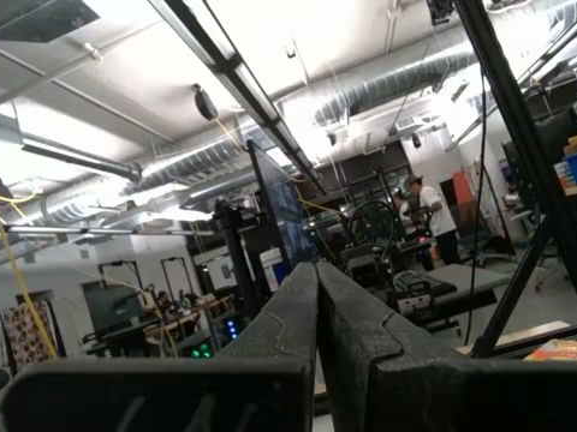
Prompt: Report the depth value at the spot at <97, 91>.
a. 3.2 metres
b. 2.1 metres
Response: a

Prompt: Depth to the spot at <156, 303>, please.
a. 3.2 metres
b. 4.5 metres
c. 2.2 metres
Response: b

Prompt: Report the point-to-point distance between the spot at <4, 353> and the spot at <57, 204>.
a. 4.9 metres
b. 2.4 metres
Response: b

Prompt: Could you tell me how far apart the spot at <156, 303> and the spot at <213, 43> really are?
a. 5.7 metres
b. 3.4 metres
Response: b

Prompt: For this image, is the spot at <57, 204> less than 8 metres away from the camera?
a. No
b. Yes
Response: b

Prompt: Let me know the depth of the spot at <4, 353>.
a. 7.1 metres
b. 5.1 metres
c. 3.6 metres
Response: b

